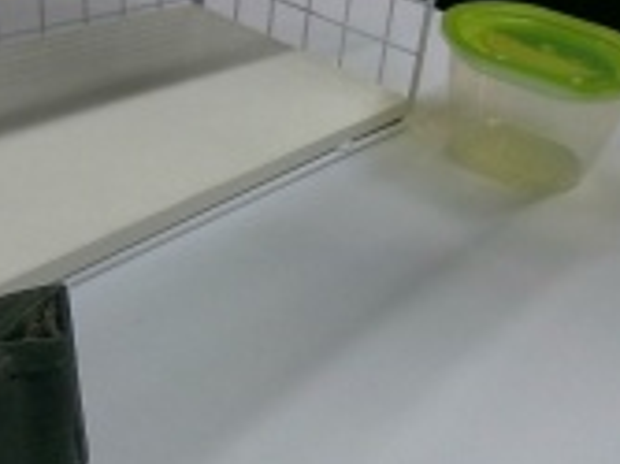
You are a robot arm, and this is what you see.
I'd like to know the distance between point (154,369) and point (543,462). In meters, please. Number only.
0.123
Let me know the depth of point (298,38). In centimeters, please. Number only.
50.5
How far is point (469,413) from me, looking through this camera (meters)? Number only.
0.250
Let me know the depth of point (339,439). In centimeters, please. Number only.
23.6
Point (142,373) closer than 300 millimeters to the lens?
yes
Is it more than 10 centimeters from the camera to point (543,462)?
yes
